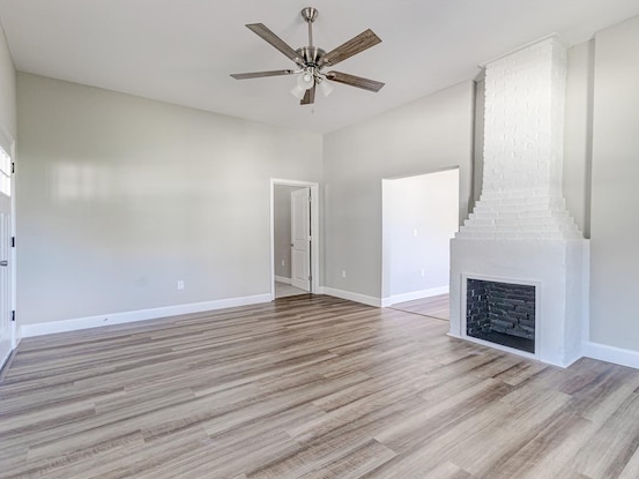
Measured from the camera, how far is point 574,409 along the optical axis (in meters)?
2.31

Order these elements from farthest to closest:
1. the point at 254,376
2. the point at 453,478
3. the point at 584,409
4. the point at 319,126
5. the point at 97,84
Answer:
1. the point at 319,126
2. the point at 97,84
3. the point at 254,376
4. the point at 584,409
5. the point at 453,478

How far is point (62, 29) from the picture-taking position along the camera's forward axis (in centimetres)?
335

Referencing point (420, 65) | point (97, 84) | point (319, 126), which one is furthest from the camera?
point (319, 126)

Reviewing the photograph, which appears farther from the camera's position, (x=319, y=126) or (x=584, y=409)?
(x=319, y=126)

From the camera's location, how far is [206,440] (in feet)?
6.86

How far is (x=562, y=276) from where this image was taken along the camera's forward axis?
305cm

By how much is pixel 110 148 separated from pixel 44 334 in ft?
8.14

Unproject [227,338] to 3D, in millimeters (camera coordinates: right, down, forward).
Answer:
(-1070, 1162, 4045)

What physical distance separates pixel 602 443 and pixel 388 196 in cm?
418

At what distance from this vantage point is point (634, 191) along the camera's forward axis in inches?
116

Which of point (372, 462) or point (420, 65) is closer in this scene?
point (372, 462)

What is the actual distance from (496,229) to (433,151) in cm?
157

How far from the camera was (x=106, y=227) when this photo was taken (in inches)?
187

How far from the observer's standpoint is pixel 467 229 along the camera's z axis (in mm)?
3938

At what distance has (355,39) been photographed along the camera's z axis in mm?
2526

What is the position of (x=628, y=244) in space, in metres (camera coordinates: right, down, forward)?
(2.85, 0.04, 3.00)

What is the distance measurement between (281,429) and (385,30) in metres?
3.47

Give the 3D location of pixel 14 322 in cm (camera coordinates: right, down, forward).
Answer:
(-340, 93, 401)

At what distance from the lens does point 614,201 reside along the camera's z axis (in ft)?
10.1

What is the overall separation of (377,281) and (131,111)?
4.41m

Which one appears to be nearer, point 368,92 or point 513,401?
point 513,401

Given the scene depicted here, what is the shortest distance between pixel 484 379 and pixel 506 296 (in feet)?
4.99
